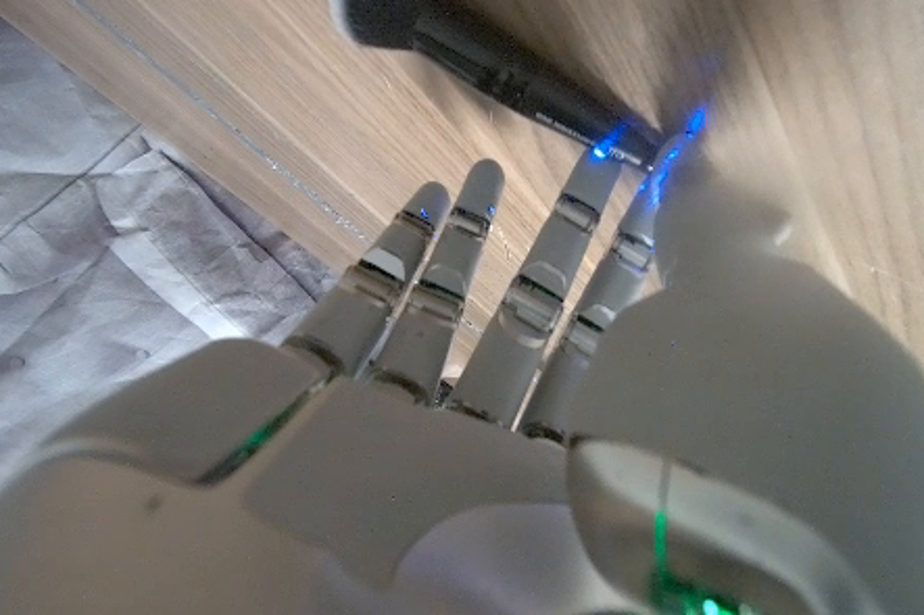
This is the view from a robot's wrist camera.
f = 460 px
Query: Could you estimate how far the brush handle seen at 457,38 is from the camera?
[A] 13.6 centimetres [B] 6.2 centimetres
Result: [A] 13.6 centimetres
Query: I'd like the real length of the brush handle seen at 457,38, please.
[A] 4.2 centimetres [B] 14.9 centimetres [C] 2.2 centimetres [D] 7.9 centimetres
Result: [D] 7.9 centimetres
